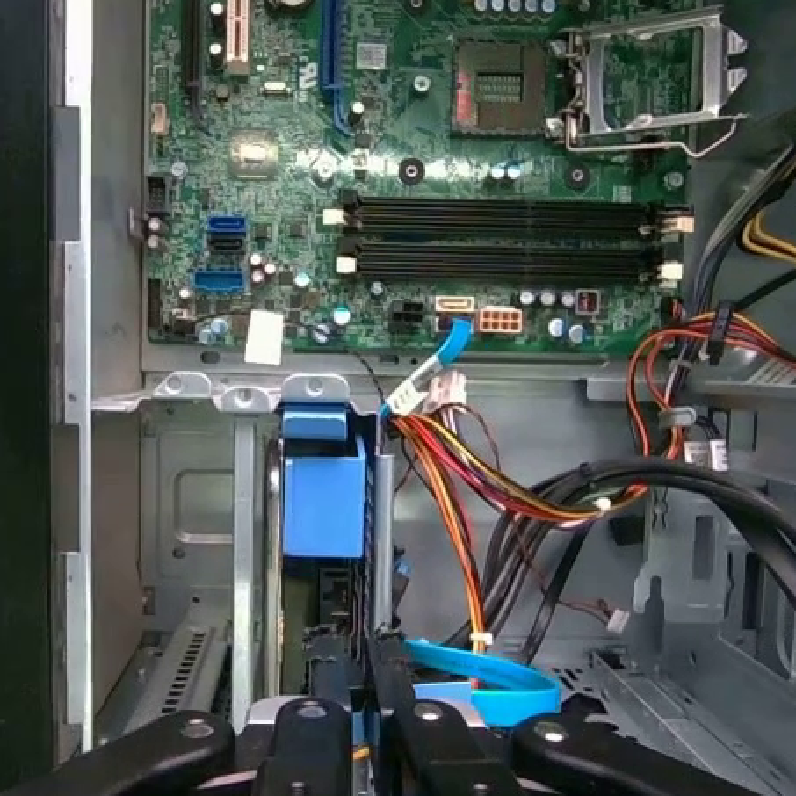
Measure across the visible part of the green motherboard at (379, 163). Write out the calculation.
Physical size ≈ 24.5 cm
Endpoints: (149, 161), (687, 167)
Size in the image = √((687 - 149)² + (167 - 161)²) = 538 px
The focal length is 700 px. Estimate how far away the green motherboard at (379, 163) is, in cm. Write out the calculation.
Distance = focal length · physical size / size in the image = 700 · 24.5 / 538 = 31.9 cm
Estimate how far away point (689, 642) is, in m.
0.31
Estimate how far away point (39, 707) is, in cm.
16.9
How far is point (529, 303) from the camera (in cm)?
30.9
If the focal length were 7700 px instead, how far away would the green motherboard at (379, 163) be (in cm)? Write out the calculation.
Distance = focal length · physical size / size in the image = 7700 · 24.5 / 538 = 350.7 cm
